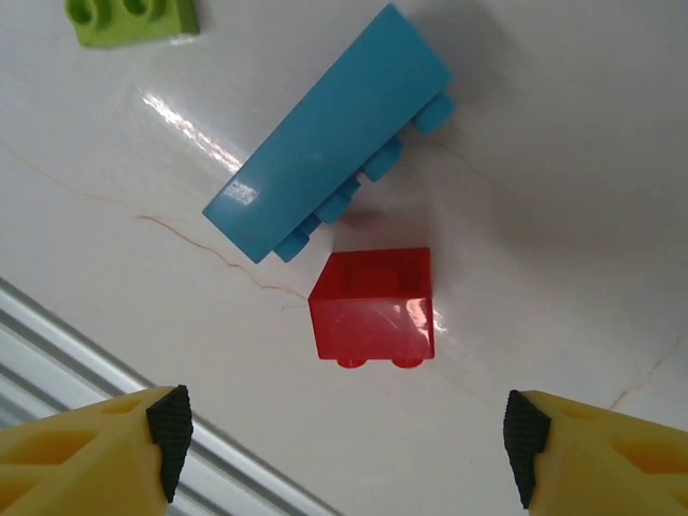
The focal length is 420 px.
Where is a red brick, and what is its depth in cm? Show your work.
Pixel: (371, 306)
Opposite edges: (309, 313), (432, 307)
Size in pixels = √((432 − 309)² + (313 − 307)²) = 123 px
True size ≈ 3.1 cm
Distance = focal length × true size / size in pixels = 420 × 3.1 / 123 = 10.6 cm
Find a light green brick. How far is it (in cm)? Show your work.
Pixel: (134, 19)
Opposite edges: (71, 24), (198, 24)
Size in pixels = 198 − 71 = 127 px
True size ≈ 3.2 cm
Distance = focal length × true size / size in pixels = 420 × 3.2 / 127 = 10.6 cm
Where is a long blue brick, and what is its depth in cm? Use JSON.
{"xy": [328, 151], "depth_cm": 9.4}
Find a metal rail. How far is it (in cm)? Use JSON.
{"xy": [65, 344], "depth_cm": 17.6}
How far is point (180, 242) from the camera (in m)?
0.145
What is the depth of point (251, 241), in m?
0.105
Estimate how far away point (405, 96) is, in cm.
8.7
